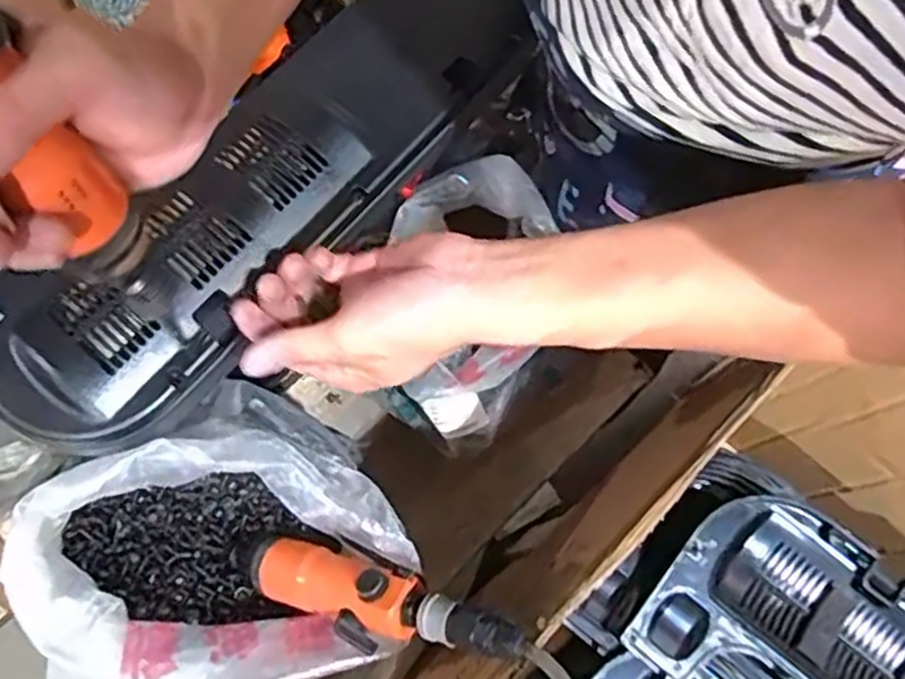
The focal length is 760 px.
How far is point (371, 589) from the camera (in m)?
0.455
